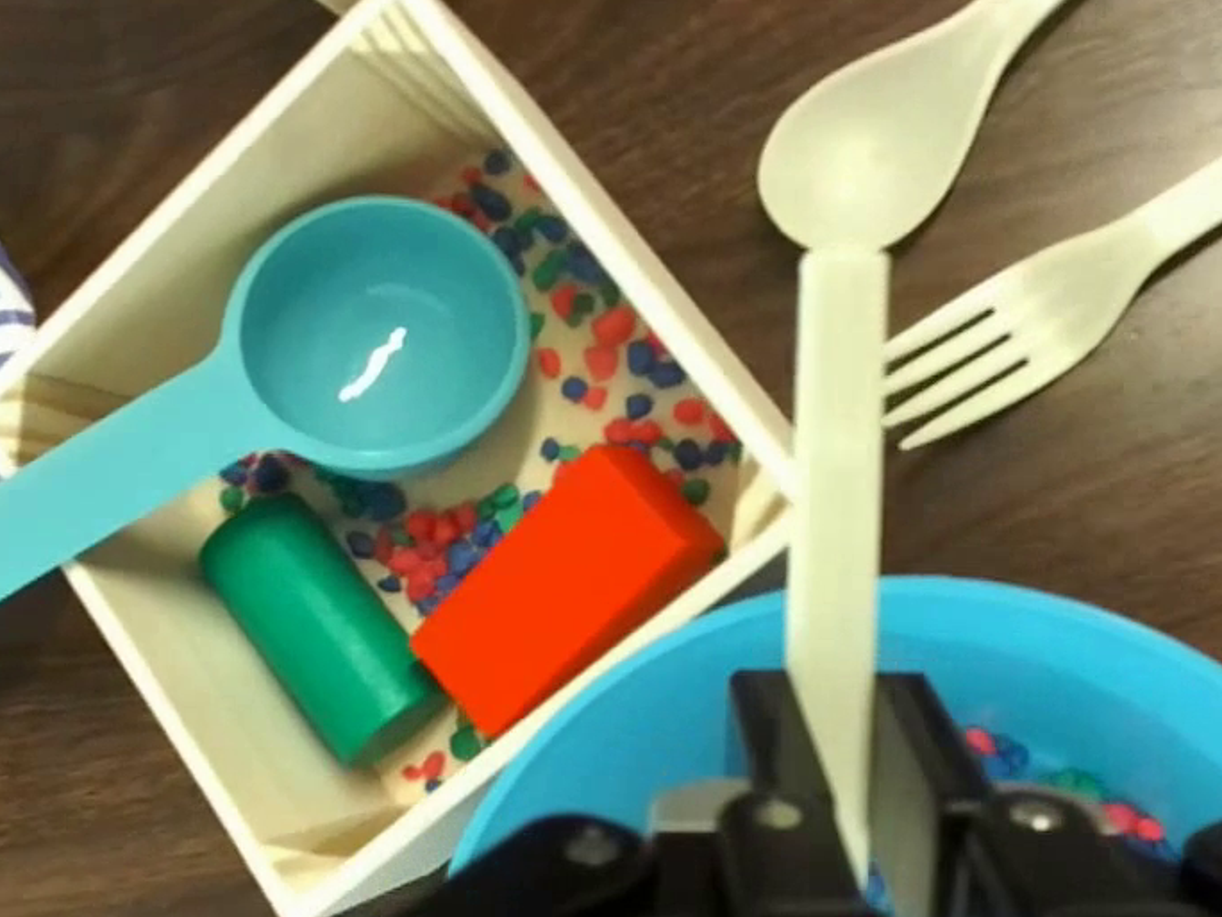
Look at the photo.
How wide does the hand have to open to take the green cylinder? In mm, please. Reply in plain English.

That'd be about 29 mm.

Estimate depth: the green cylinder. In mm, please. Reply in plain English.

I'd estimate 288 mm.

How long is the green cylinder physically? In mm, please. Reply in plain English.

64 mm.

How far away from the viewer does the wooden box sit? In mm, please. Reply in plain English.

Somewhere near 233 mm.

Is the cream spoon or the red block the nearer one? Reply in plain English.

I'd say the cream spoon.

